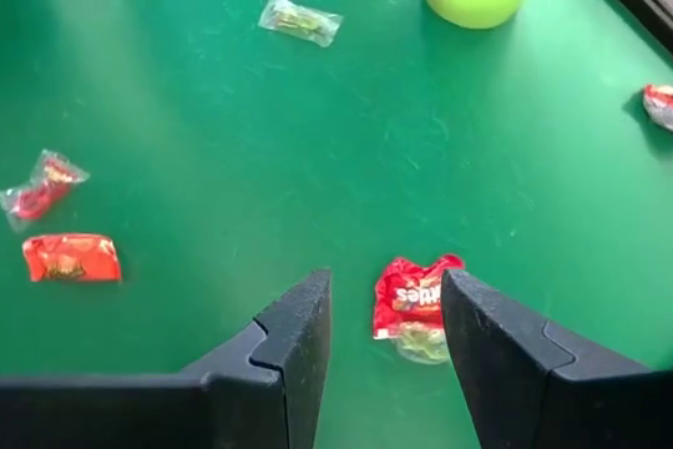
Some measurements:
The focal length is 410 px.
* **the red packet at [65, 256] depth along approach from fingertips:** 20.1 centimeters
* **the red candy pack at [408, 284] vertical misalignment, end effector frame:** down 11.4 centimeters
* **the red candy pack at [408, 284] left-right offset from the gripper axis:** right 3.2 centimeters
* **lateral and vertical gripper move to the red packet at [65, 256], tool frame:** left 24.9 centimeters, down 8.6 centimeters
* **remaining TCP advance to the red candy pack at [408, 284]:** 20.5 centimeters
